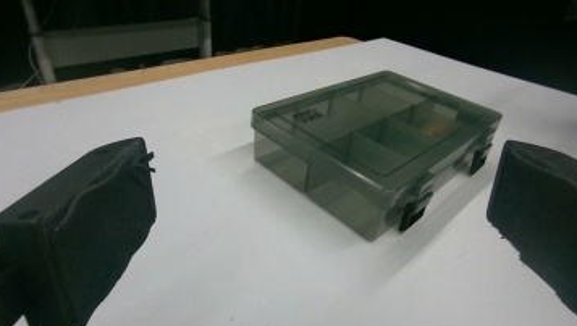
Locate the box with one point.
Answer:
(374, 144)

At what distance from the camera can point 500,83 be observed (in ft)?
1.856

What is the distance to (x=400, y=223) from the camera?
0.250 meters

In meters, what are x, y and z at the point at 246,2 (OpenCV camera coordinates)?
(-0.252, -0.969, 2.123)

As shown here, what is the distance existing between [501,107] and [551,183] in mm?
476

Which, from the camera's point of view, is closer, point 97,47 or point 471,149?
point 471,149

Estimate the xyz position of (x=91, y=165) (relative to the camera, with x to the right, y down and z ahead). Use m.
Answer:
(-0.040, 0.001, 0.073)

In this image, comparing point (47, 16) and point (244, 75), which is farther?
point (47, 16)

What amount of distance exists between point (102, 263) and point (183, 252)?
0.152 metres

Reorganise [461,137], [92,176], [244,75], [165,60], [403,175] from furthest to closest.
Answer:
1. [165,60]
2. [244,75]
3. [461,137]
4. [403,175]
5. [92,176]

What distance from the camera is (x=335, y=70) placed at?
0.529 metres

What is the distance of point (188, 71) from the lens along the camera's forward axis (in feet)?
1.666

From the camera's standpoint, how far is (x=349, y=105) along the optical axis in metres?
0.331

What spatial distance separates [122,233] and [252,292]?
0.134 meters

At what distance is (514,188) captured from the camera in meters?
0.079

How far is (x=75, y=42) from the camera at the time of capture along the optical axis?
1482 millimetres

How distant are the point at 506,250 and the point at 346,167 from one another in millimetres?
130

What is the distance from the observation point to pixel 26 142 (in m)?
0.292
